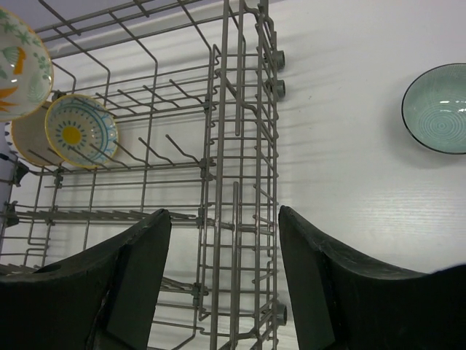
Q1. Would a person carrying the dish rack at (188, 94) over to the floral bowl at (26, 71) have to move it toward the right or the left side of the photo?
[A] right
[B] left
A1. [B] left

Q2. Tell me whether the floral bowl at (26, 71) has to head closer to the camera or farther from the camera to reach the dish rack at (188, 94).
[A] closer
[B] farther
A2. [B] farther

